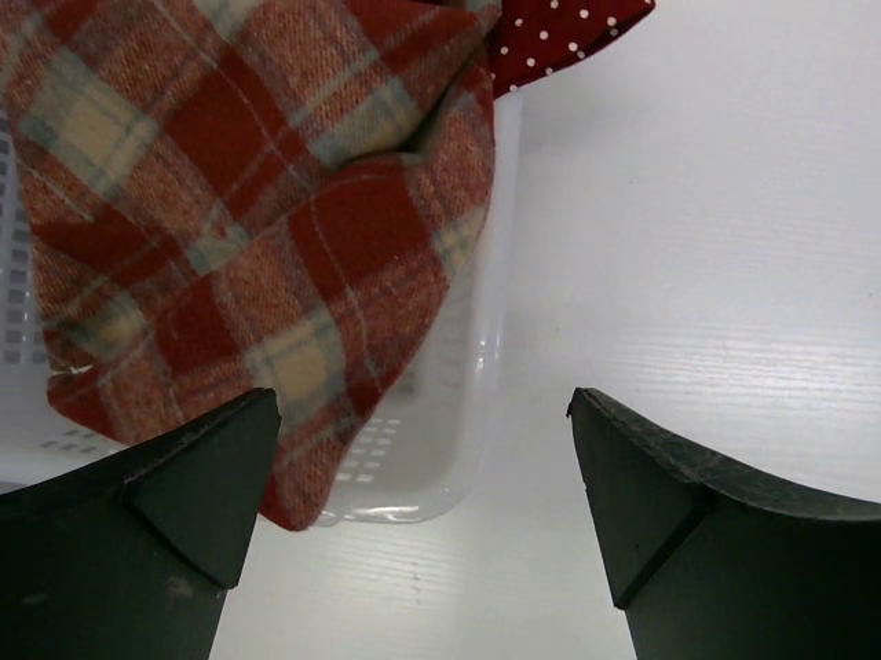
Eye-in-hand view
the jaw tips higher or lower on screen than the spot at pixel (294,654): higher
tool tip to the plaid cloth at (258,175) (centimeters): 13.3
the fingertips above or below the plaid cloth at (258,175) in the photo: below
